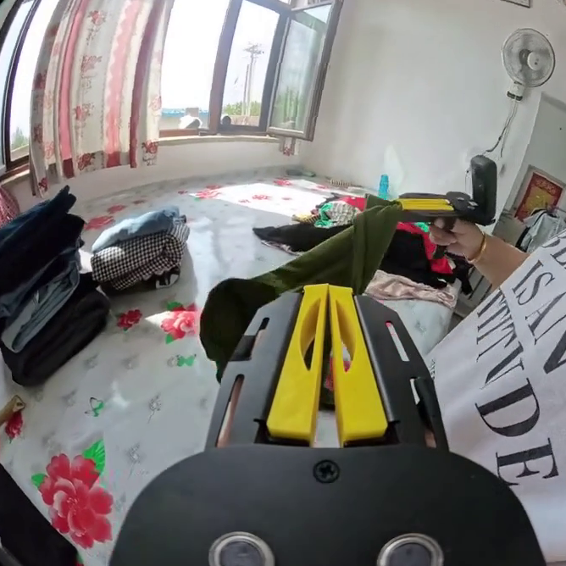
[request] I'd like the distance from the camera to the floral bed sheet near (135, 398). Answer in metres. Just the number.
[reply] 0.44
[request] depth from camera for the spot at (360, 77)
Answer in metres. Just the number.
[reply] 1.62
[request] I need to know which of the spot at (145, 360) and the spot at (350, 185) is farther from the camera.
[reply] spot at (350, 185)
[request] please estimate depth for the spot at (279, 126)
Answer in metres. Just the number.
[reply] 2.17
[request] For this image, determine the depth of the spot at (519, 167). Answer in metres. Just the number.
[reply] 1.07
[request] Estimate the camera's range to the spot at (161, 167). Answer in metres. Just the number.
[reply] 1.59
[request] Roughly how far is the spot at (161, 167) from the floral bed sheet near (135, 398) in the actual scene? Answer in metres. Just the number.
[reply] 1.71
